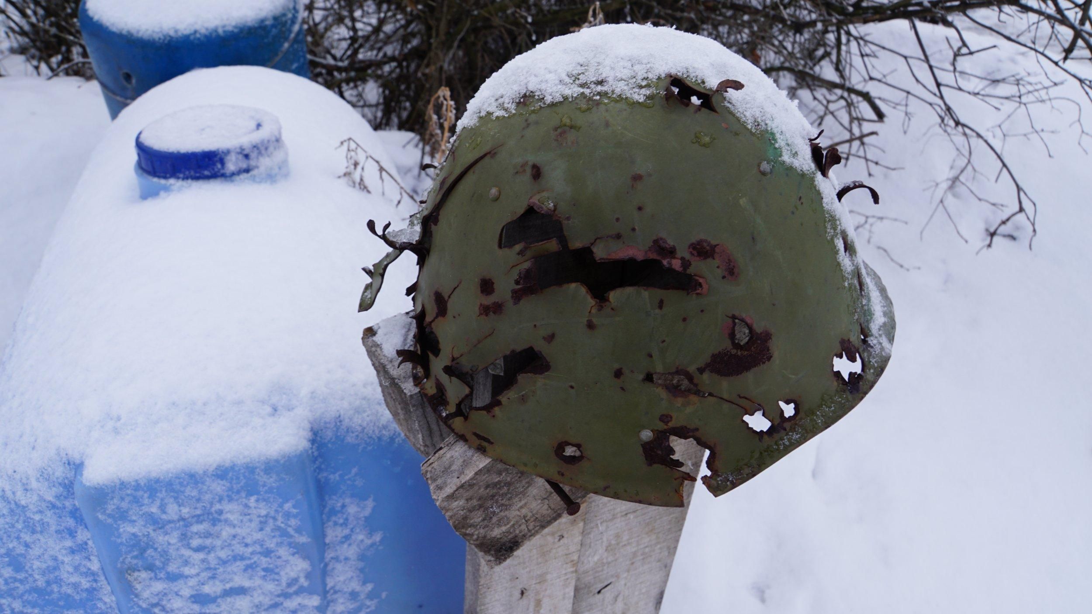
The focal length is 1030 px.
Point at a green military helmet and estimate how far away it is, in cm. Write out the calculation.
Pixel: (640, 270)
Opposite edges: (470, 108), (810, 436)
Size in pixels = sqrt((810 - 470)**2 + (436 - 108)**2) = 472 px
Real size ~ 25.0 cm
Distance = focal length * real size / size in pixels = 1030 * 25.0 / 472 = 54.6 cm
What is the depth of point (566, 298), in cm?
53.1
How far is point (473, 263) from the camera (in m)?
0.554
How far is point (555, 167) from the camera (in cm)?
53.1
